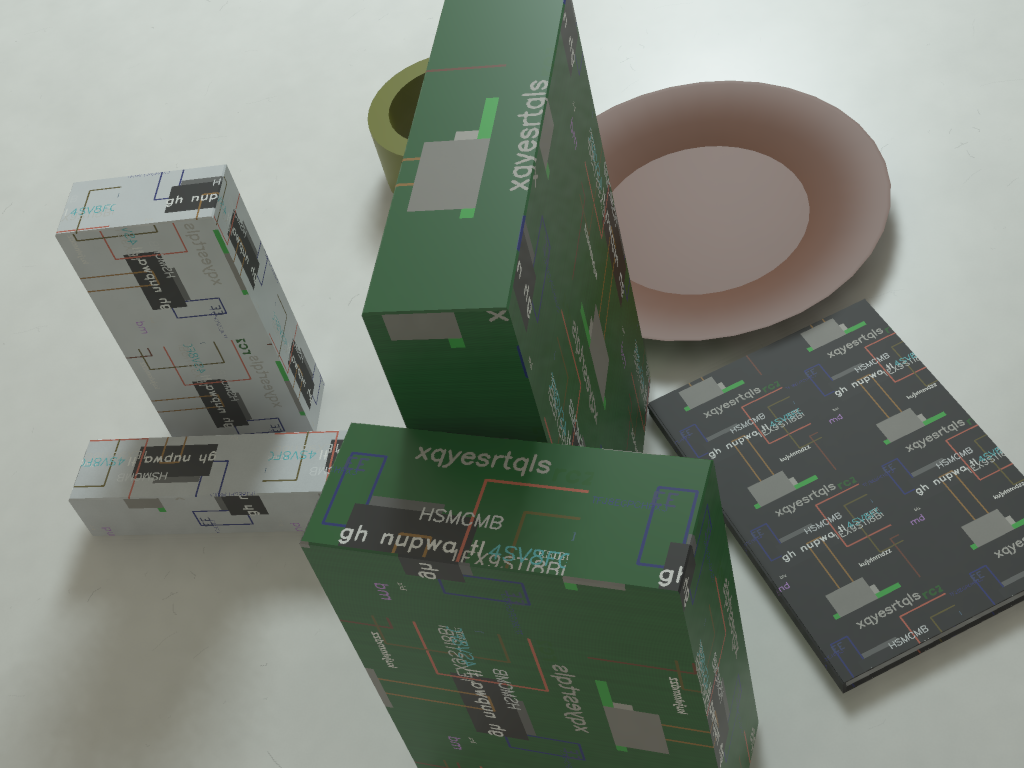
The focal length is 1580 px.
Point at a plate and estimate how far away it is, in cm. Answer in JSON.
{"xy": [739, 204], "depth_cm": 95.5}
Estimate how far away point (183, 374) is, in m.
0.87
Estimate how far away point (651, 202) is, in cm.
97.1
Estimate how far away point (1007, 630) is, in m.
0.74
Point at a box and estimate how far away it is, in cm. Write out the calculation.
Position in the image: (537, 600)
Edges: (326, 595), (736, 595)
Apparent span = 736 − 326 = 410 px
Physical span ≈ 16.5 cm
Distance from the camera = focal length × physical span ÷ apparent span = 1580 × 16.5 ÷ 410 = 63.6 cm
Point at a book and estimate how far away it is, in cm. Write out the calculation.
Position in the image: (857, 491)
Edges: (751, 560), (965, 412)
Apparent span = √((965 − 751)² + (560 − 412)²) = 260 px
Physical span ≈ 13.9 cm
Distance from the camera = focal length × physical span ÷ apparent span = 1580 × 13.9 ÷ 260 = 84.5 cm
